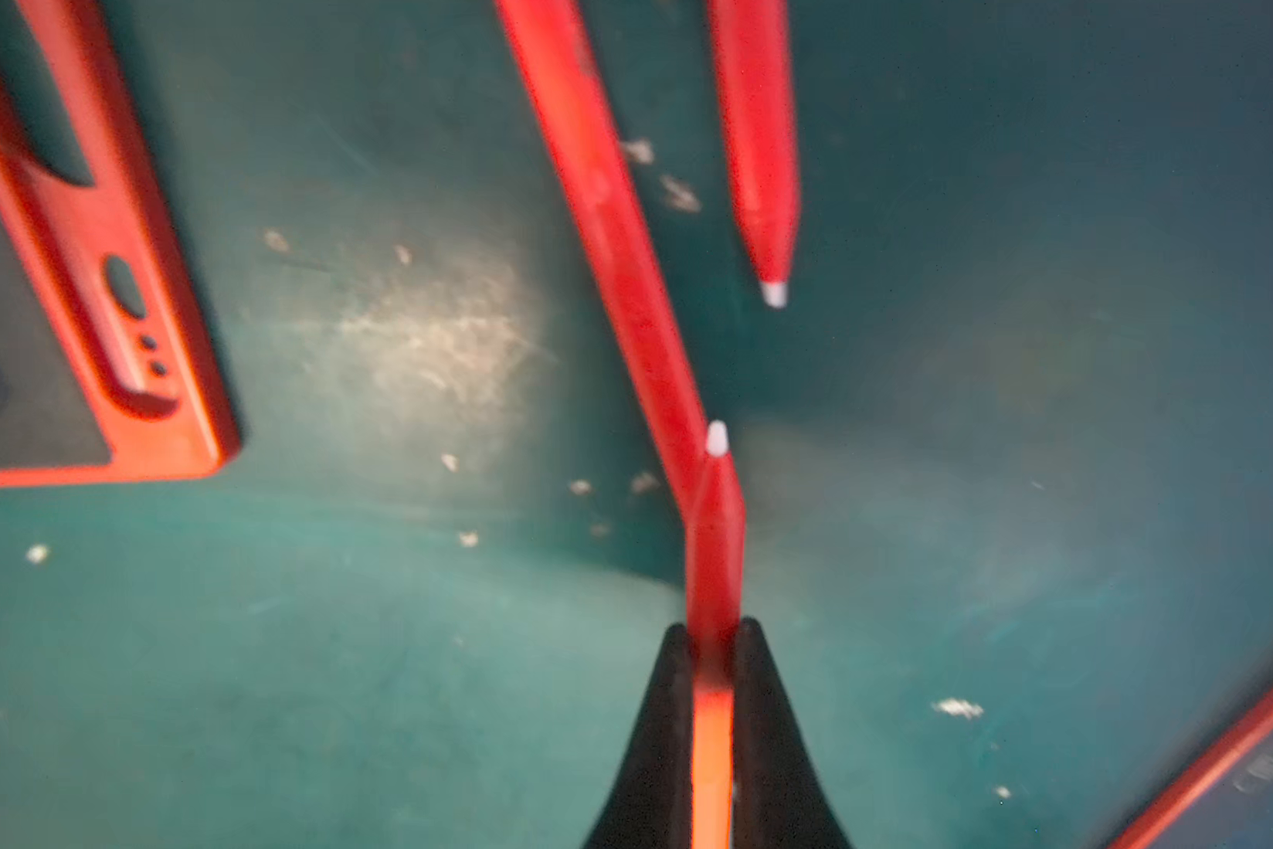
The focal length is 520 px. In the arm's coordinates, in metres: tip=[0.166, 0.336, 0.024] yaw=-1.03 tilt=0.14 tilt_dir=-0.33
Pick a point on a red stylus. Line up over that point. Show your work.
Red stylus: pixel (714, 538)
Where the gripper would land: (705, 659)
Gap right in the image ≈ 0.002 m
Gap up in the image ≈ 0.025 m
Image right, in the arm's axes = (cos(yaw), sin(yaw)) = (cos(-1.03), sin(-1.03)) = (0.515, -0.857)
Image up, in the arm's axes = (-sin(yaw), cos(yaw)) = (0.857, 0.515)
Move = gap right · image right + gap up · image up = 0.002 · (0.515, -0.857) + 0.025 · (0.857, 0.515) = (0.022, 0.011) m
Target = tip + move = (0.166, 0.336) + (0.022, 0.011) = (0.188, 0.347) m
Distance to move = √(0.022² + 0.011²) = 0.025 m
Lined up already (within 0.02 m)? 0.025 ≥ 0.02, so no
